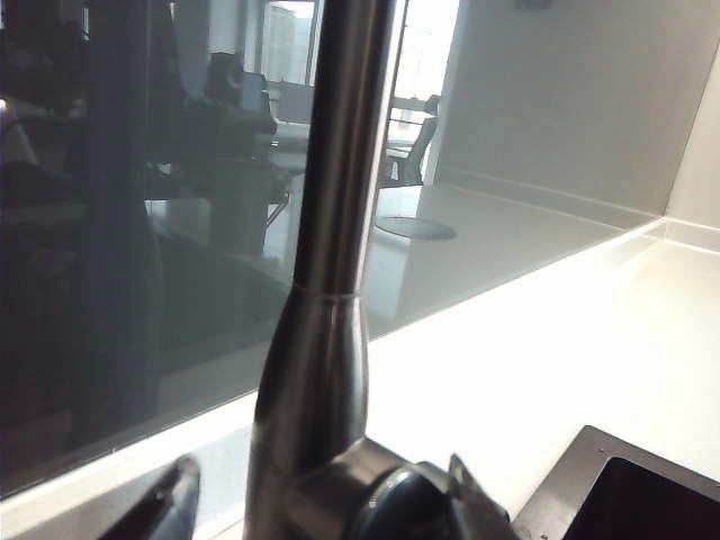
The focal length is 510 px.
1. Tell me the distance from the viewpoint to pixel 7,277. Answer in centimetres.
16.4 centimetres.
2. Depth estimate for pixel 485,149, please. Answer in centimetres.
39.1 centimetres.
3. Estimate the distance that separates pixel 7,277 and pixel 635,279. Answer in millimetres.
785 millimetres.
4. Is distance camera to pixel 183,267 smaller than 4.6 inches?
No.
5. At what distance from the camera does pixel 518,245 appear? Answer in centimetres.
49.2 centimetres.
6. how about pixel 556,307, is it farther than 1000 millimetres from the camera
No.
